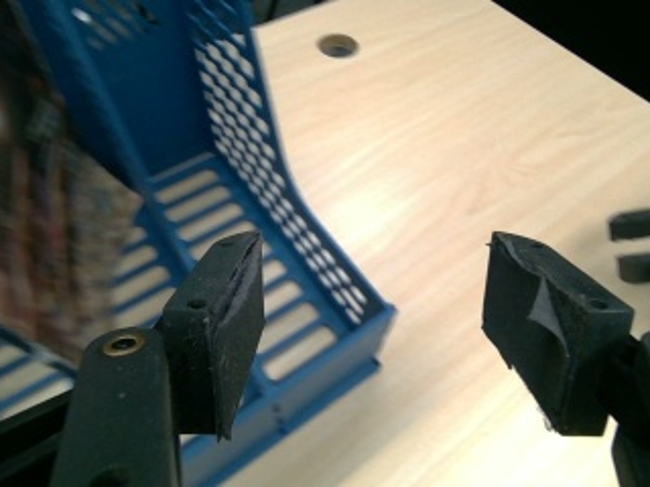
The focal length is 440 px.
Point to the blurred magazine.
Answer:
(1,203)

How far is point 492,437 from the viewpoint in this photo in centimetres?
30.5

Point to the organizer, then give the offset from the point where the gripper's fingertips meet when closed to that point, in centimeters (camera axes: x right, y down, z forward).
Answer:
(244,203), offset (-8.6, -4.4, 29.2)

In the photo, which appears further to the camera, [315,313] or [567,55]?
[567,55]

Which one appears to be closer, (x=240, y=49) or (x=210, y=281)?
(x=210, y=281)

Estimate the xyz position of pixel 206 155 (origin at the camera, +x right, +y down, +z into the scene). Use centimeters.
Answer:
(-11.6, -8.7, 43.6)

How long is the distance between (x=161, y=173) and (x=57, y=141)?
0.398 feet

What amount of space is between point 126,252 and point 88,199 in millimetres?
53

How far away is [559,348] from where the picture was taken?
0.075m

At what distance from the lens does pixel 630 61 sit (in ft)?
3.926

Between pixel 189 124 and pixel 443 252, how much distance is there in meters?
0.255

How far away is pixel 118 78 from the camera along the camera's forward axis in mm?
332

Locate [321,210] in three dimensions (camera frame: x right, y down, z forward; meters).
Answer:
(-0.002, -0.031, 0.407)

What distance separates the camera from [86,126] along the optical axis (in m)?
0.339

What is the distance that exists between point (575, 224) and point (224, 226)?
326 mm

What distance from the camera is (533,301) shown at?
3.28 inches

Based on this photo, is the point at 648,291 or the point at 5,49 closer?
the point at 5,49

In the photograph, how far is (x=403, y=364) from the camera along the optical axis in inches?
13.06

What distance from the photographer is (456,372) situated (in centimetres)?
33.0
